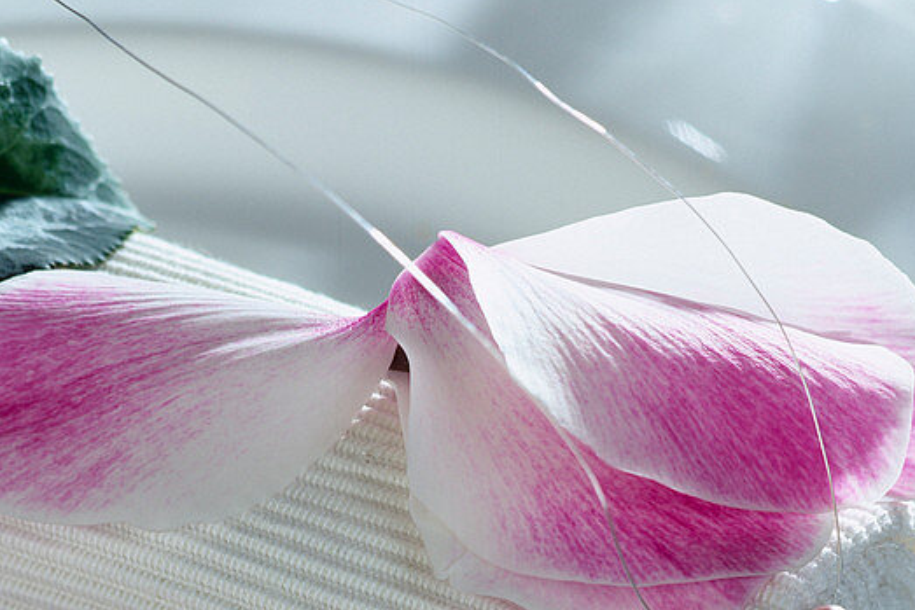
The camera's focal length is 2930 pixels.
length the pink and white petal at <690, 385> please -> About 4.4 centimeters.
